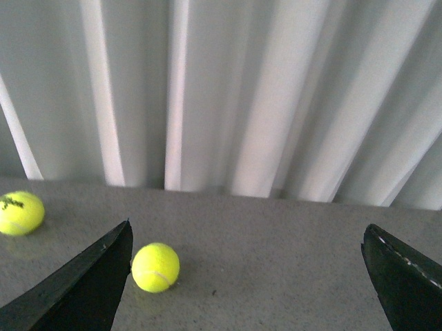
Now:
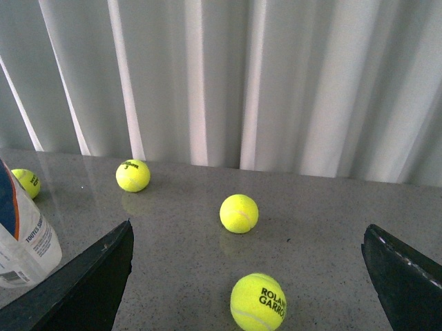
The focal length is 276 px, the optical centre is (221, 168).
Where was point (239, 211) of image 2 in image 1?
[154, 271]
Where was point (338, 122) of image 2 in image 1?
[273, 143]
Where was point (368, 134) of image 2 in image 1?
[303, 152]
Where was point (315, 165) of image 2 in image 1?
[249, 184]
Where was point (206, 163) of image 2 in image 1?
[123, 183]
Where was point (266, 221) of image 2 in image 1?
[190, 265]
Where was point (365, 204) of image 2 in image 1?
[297, 232]
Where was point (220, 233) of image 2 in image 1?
[133, 290]
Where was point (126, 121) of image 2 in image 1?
[11, 131]
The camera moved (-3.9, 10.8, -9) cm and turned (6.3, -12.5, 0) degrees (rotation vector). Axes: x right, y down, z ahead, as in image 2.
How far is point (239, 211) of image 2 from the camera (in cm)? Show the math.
Match in image 1: (154, 271)
Lens distortion: small
Corrected for the turn = (154, 271) rotated by (-6.3, 12.5, 0) degrees = (214, 304)
Disparity in y = 304 - 211 = 93 px
Pixels from centre = 304 - 168 = 136 px
Depth = (focal length * move down - pixels from centre * move ahead) / disparity = (276 * 10.8 - 136 * (-9)) / 93 = (2980.8 - (-1224)) / 93 = 4204.8 / 93 = 45.2 cm
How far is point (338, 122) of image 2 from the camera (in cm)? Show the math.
Match in image 1: (273, 143)
Lens distortion: small
Corrected for the turn = (273, 143) rotated by (-6.3, 12.5, 0) degrees = (339, 173)
Disparity in y = 173 - 122 = 51 px
Pixels from centre = 173 - 168 = 5 px
Depth = (focal length * move down - pixels from centre * move ahead) / disparity = (276 * 10.8 - 5 * (-9)) / 51 = (2980.8 - (-45)) / 51 = 3025.8 / 51 = 59.3 cm
